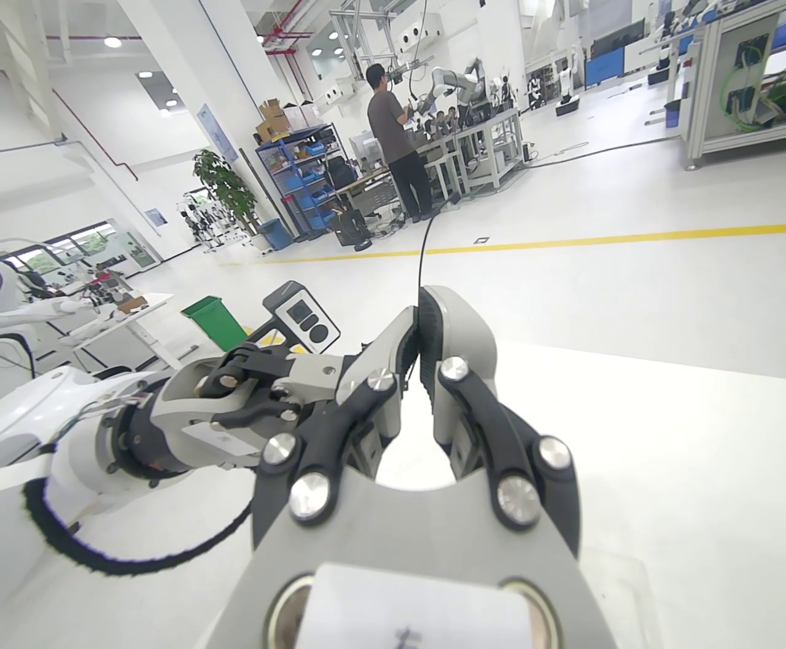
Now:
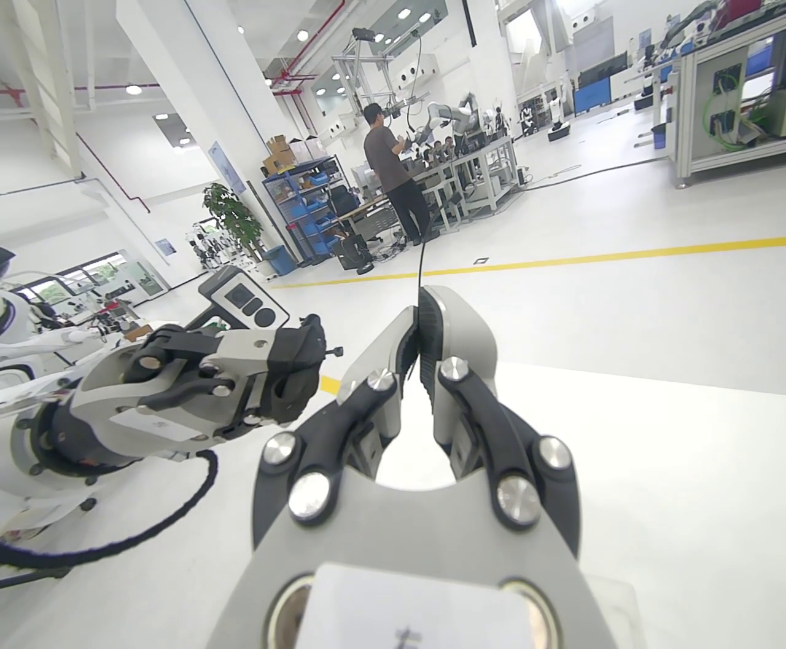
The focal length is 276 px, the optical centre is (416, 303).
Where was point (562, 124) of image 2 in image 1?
[571, 97]
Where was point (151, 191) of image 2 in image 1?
[138, 157]
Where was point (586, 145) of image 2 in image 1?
[595, 121]
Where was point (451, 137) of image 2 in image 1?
[454, 108]
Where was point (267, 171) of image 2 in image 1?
[260, 139]
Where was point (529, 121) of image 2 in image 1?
[537, 93]
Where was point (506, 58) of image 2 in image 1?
[516, 21]
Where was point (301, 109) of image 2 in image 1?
[295, 71]
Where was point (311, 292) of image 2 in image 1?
[307, 268]
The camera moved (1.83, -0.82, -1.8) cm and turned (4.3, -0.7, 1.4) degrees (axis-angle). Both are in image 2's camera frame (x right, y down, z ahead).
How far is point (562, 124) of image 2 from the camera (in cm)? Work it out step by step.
Same point in image 1: (571, 97)
Lens distortion: small
Corrected for the turn = (571, 97) rotated by (-4.3, 0.7, -1.4) degrees = (563, 123)
Disparity in x = 563 - 562 = 1 px, too small to triangulate
Depth ≈ 539.9 cm
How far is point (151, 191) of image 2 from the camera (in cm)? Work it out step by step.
Same point in image 1: (138, 157)
Lens distortion: small
Corrected for the turn = (138, 157) rotated by (-4.3, 0.7, -1.4) degrees = (151, 190)
Disparity in y = 190 - 191 = -1 px, too small to triangulate
Depth ≈ 554.1 cm
